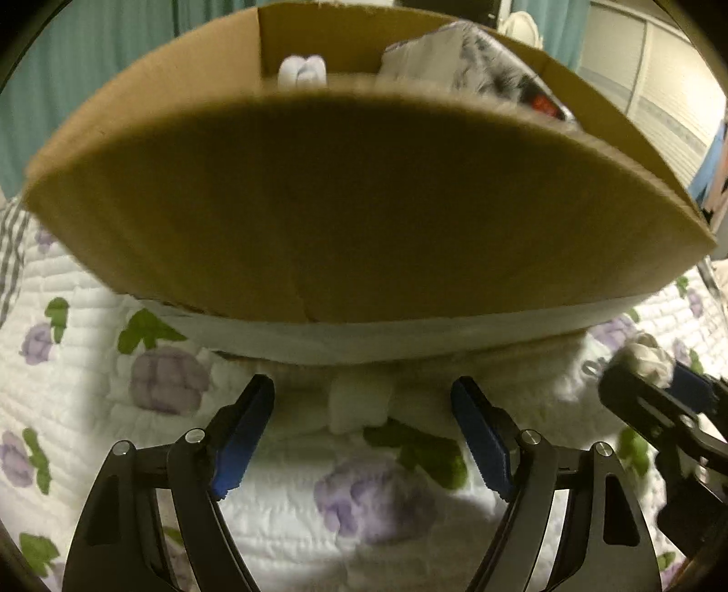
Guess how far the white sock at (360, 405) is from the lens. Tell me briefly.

Looks like 10.2 cm.

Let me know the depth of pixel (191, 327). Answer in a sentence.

The depth is 8.6 cm.

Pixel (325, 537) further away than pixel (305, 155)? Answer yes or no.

yes

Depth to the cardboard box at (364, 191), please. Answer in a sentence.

The depth is 4.0 cm.

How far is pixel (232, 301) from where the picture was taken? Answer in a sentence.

The camera is 6.9 cm from pixel (232, 301).

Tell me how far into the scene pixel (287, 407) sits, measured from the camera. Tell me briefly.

Depth: 10.2 cm.

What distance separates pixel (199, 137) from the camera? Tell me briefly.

About 2.8 cm.

